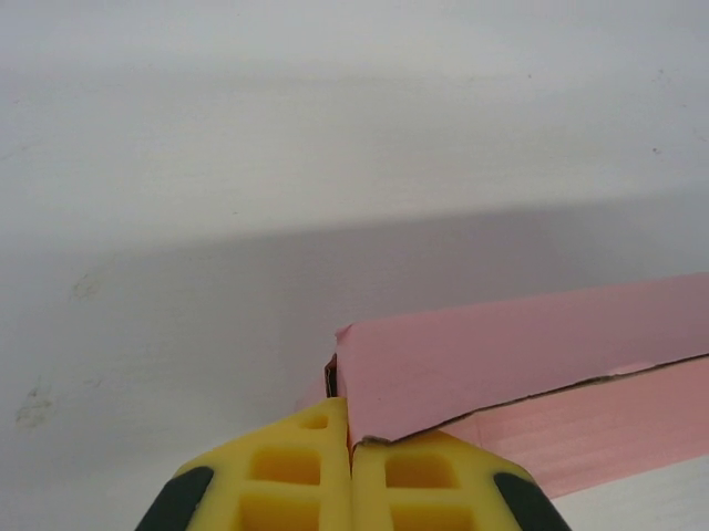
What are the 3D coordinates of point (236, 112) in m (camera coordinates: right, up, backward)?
(-0.063, 0.085, -0.239)

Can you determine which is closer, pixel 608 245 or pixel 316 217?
pixel 316 217

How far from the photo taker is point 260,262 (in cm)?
21.2

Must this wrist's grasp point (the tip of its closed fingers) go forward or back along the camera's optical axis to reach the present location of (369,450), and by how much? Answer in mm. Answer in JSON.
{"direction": "back", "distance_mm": 23}

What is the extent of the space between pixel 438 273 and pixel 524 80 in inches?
6.24

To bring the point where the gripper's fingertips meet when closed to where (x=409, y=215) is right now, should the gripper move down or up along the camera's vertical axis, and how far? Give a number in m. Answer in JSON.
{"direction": "up", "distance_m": 0.062}

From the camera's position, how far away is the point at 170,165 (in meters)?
0.22

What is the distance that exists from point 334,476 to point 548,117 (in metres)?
0.28

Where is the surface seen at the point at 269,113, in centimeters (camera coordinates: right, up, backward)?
(-4.5, 8.5, -24.3)

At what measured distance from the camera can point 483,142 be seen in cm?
26.3

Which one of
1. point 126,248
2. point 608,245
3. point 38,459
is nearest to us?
point 38,459

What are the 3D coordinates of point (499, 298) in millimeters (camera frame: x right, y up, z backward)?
(78, -17, -229)

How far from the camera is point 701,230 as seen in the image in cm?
27.1

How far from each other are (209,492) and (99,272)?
0.17 metres

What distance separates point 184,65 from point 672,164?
31.5 cm

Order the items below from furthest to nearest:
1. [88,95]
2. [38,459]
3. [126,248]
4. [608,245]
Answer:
[608,245] > [88,95] > [126,248] > [38,459]

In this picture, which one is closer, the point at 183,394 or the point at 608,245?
the point at 183,394

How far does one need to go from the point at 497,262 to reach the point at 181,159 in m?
0.18

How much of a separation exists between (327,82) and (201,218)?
0.11m

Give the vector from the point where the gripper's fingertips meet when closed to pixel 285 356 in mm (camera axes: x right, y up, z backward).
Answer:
(-32, -7, -106)

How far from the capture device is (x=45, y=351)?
182 mm

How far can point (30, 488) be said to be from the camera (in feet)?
0.54

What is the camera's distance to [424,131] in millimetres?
258

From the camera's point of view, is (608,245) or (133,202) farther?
(608,245)

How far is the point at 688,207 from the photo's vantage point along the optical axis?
0.904 ft

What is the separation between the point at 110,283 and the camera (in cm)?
19.6

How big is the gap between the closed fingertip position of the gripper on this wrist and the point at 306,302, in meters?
0.12
